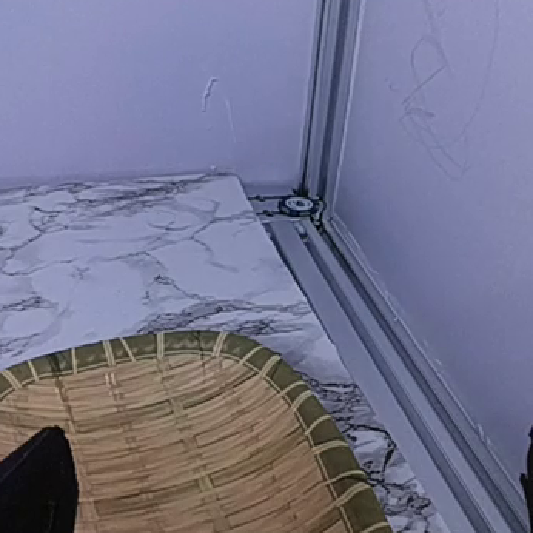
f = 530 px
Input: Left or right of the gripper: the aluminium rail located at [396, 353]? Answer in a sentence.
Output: With the gripper as reference, the aluminium rail located at [396, 353] sits to the right.
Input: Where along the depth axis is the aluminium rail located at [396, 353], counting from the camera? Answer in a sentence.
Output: From the viewpoint of this photo, the aluminium rail located at [396, 353] is 348 millimeters away.
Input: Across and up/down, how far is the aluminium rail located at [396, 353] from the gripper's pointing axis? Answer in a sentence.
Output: To center the aluminium rail located at [396, 353] on the tool axis, the gripper moves 67 millimeters to the right and 162 millimeters down.
